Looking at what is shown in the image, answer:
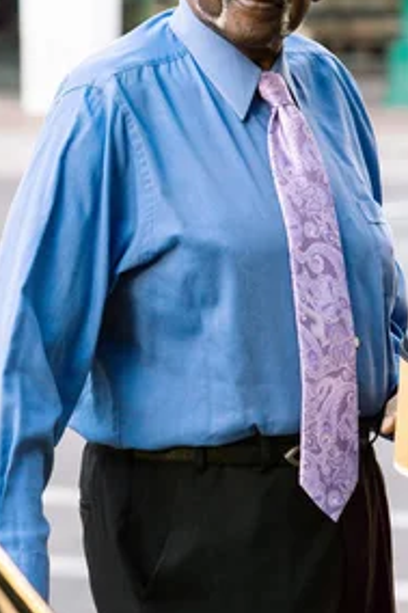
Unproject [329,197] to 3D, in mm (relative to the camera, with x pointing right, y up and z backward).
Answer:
(184, 160, -4271)

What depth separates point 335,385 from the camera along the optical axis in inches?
168

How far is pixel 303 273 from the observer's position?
4217mm

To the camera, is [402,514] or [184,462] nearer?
[184,462]

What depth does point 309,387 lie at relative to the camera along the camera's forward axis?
423 cm

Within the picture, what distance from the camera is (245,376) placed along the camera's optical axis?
4219mm

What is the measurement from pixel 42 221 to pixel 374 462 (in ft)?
2.26

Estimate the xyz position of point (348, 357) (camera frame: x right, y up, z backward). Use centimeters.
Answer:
(21, -7, -428)

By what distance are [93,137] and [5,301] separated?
27 centimetres

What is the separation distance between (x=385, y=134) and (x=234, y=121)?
70.8 feet

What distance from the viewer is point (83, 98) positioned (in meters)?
4.21

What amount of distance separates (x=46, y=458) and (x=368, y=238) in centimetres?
65

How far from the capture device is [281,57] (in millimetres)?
4451

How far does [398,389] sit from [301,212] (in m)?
0.42

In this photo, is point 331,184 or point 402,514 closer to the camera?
point 331,184

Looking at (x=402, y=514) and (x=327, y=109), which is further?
(x=402, y=514)

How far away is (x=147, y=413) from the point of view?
13.8 ft

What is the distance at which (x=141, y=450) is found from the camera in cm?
423

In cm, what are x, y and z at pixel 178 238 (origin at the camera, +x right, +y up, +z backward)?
(-4, 10, -418)

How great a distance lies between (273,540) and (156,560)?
17 cm

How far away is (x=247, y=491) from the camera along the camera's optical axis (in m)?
4.22
